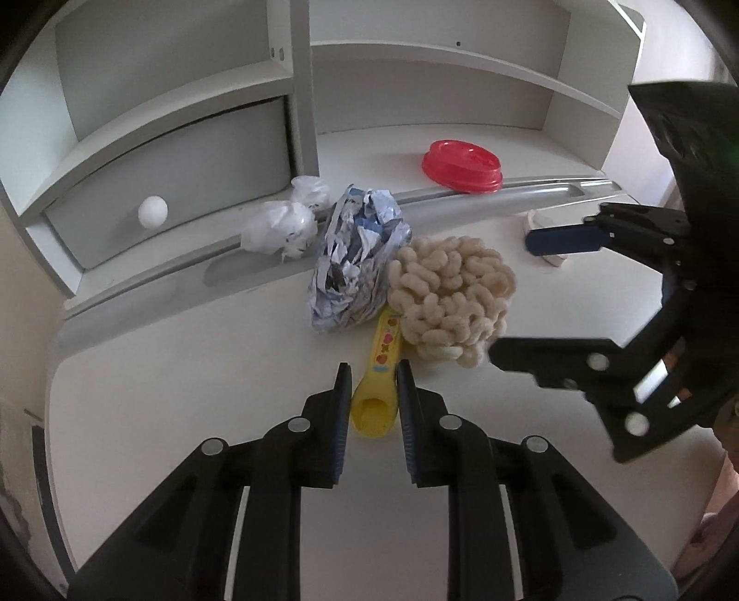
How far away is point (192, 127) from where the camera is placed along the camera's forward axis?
138mm

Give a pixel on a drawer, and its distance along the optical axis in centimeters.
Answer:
(184, 184), 17.0 centimeters

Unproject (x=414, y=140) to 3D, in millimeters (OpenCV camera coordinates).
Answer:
(54, -192, 303)

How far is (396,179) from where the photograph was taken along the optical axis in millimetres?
243

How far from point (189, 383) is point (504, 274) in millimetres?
176

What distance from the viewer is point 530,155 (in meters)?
0.318

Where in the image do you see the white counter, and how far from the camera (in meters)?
[184, 393], 0.123 meters

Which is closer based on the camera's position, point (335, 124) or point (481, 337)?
point (481, 337)

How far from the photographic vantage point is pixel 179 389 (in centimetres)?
12.4

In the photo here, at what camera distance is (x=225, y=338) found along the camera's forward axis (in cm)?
14.5

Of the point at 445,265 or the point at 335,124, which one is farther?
the point at 335,124

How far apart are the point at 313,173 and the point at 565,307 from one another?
0.682 feet

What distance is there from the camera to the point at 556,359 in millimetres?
87

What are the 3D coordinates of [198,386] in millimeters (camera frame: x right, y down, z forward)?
(-92, 46, 127)

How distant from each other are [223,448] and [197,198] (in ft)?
0.649

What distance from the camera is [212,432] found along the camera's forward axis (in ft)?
0.373

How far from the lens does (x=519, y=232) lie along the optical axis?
0.209m

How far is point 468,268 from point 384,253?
4.2 centimetres

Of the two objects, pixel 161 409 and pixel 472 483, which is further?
pixel 161 409

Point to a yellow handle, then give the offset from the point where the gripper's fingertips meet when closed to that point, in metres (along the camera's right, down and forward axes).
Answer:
[379, 375], offset (0.004, -0.002, -0.010)
